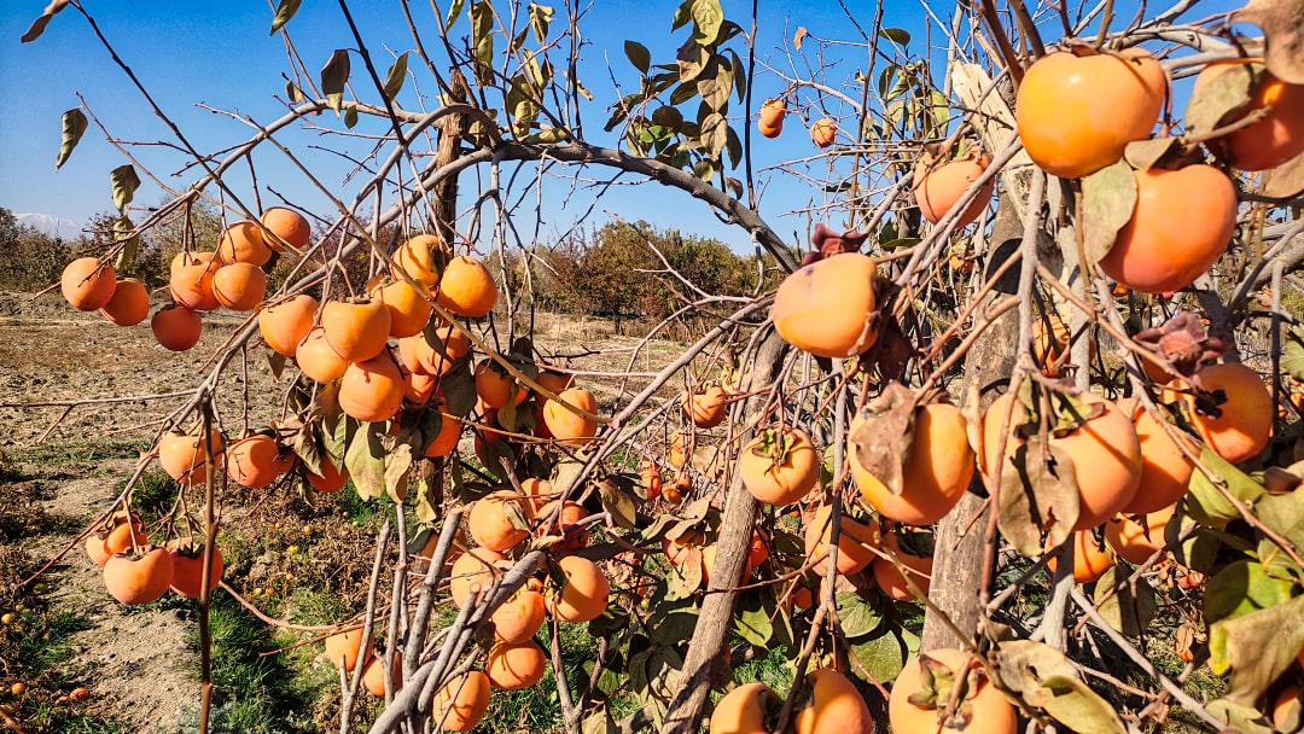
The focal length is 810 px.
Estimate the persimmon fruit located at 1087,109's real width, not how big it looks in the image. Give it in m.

0.074 m.

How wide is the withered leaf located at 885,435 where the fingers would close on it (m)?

0.029 m.

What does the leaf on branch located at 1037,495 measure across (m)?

0.037 m.

